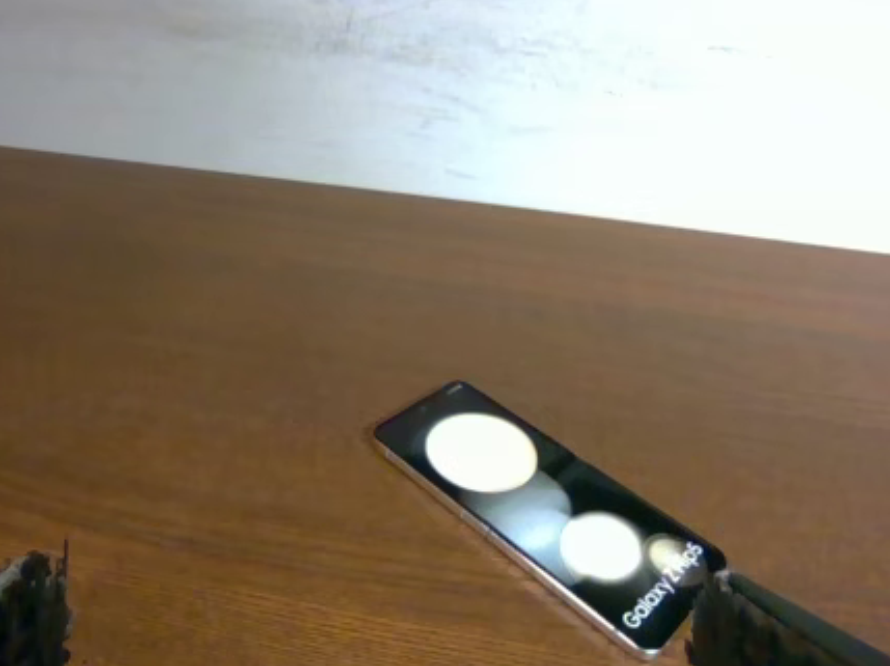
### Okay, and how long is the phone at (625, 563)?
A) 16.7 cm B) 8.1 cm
A

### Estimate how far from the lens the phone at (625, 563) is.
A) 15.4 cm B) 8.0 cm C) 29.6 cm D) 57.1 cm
C

